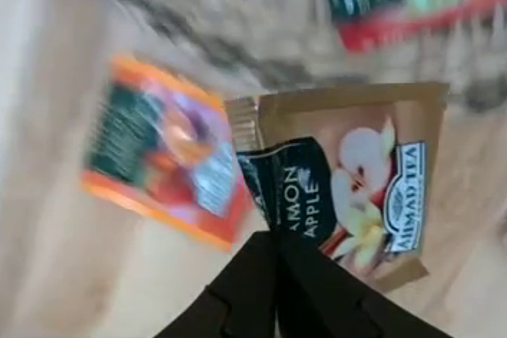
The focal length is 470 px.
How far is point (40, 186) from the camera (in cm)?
21.9
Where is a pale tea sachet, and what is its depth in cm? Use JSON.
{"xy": [348, 176], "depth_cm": 11.1}
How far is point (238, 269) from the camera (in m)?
0.083
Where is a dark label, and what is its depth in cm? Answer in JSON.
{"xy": [267, 198], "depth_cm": 10.3}
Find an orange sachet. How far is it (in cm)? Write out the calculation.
Position in the image: (163, 151)
Edge pixels: (146, 215), (202, 87)
Apparent size = √((202 − 146)² + (215 − 87)²) = 140 px
Real size ≈ 6.4 cm
Distance = focal length × real size ÷ apparent size = 470 × 6.4 ÷ 140 = 21.5 cm
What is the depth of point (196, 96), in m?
0.192
